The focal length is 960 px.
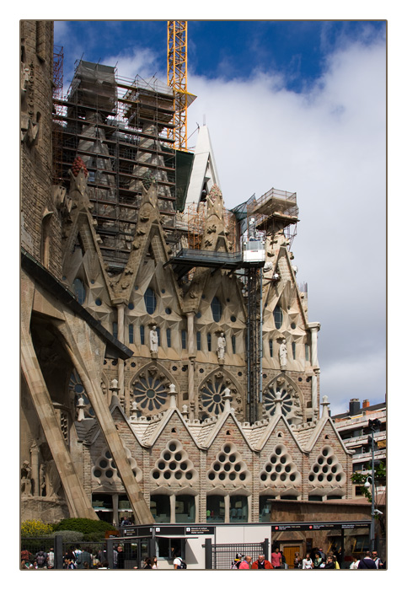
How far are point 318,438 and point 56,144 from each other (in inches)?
708

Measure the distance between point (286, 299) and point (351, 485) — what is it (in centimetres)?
1171

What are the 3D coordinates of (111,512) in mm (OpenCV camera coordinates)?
(-3329, 7863, 34688)

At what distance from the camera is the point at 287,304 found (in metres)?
48.4

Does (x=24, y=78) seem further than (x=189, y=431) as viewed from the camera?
No

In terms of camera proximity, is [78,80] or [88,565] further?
[78,80]

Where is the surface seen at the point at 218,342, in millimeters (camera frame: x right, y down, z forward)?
(717, 2249, 45219)

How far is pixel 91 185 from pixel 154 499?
18.5 metres

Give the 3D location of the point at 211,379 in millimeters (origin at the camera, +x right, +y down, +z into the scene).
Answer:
(356, 3976, 44938)

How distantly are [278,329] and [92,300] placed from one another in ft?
33.8

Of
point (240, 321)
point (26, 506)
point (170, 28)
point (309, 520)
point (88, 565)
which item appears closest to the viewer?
point (88, 565)

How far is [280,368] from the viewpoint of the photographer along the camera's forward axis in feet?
153

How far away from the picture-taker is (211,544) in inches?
919

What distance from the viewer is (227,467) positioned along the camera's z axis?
3759 centimetres

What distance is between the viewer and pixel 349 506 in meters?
34.4

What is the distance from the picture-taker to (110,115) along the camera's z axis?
2032 inches

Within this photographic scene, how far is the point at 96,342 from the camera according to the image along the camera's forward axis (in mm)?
30625

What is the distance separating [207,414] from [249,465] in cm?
676

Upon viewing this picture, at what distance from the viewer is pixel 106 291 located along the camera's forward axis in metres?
43.3

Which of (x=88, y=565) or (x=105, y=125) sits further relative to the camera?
(x=105, y=125)

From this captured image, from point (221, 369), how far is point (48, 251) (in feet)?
46.4

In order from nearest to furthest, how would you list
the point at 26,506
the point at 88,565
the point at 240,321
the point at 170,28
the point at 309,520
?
1. the point at 88,565
2. the point at 26,506
3. the point at 309,520
4. the point at 240,321
5. the point at 170,28

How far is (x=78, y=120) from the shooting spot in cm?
4903
